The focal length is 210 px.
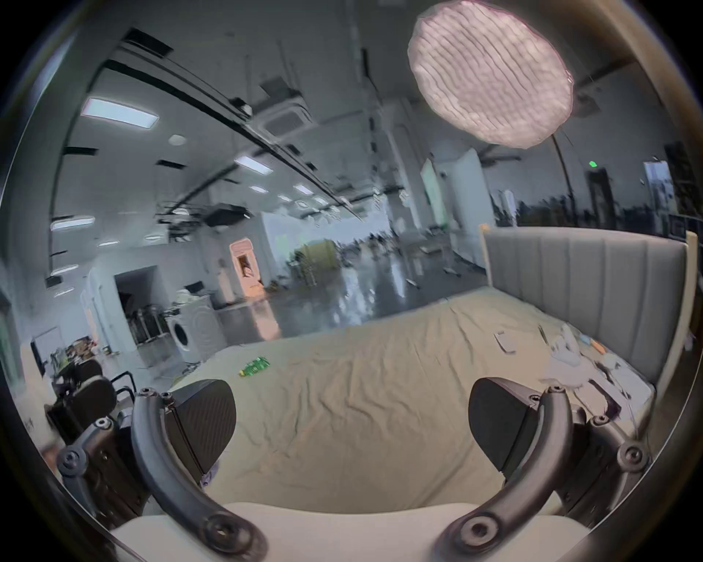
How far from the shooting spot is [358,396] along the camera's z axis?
61.5cm

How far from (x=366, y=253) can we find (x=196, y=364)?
6283 millimetres

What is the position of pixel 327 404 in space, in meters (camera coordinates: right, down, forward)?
(-0.078, 0.407, 0.604)

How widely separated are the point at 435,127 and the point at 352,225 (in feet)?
15.929

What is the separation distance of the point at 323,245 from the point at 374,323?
258.75 inches

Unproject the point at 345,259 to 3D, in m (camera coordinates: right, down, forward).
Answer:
(-0.211, -0.782, 7.551)

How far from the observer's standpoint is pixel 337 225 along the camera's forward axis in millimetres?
7579

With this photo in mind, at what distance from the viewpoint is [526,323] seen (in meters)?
0.633

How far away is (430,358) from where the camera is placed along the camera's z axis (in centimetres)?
70.3

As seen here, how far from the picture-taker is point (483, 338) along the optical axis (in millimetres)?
689

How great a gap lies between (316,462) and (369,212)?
7626 millimetres

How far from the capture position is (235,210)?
6346mm

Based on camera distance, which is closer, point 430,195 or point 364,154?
point 430,195

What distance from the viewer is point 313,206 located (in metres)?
7.562

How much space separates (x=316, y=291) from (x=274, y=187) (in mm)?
4925

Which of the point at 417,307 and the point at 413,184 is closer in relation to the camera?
the point at 417,307

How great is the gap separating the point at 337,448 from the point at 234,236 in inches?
326.41

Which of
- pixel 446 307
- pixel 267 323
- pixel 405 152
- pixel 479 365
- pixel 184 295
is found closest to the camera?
pixel 479 365

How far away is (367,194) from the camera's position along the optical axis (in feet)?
23.999

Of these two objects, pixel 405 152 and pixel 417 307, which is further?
pixel 405 152

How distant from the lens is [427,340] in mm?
832

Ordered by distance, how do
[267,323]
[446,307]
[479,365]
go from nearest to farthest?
[479,365] → [446,307] → [267,323]

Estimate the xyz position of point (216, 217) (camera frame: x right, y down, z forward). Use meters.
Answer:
(-4.704, -2.213, 6.050)
